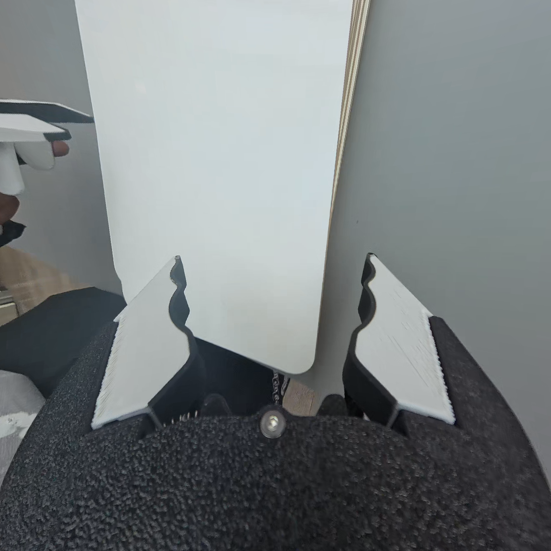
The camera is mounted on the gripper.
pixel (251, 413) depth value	26.5 cm
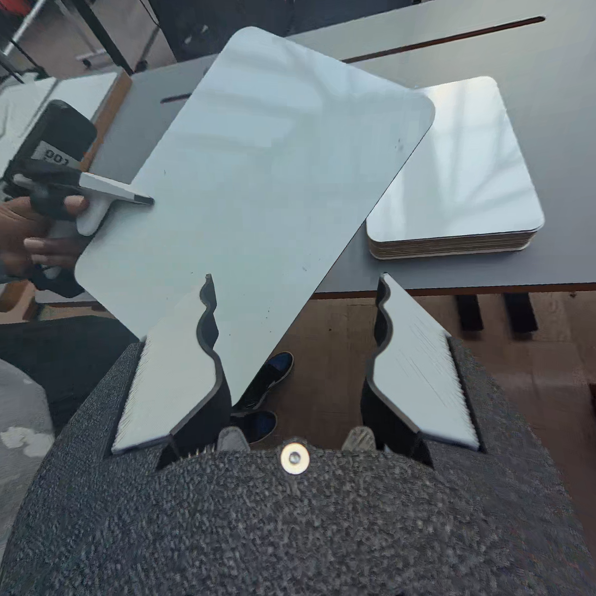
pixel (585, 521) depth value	76.1 cm
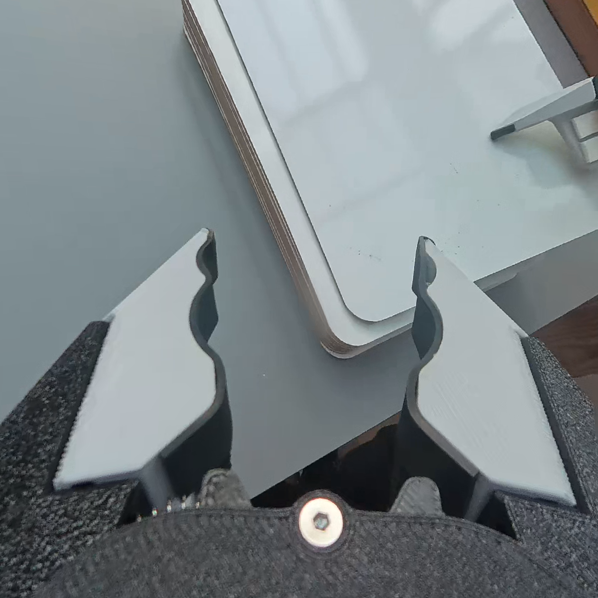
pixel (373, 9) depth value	28.7 cm
